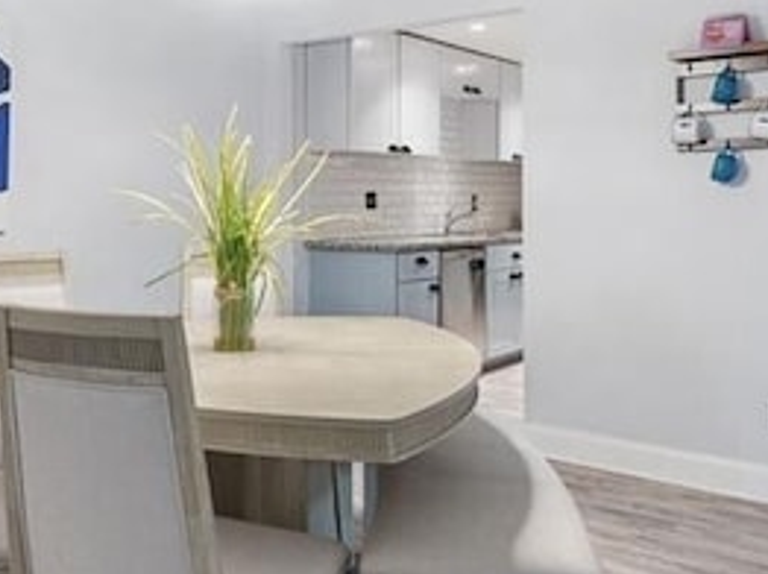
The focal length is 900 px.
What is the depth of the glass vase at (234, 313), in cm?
236.5
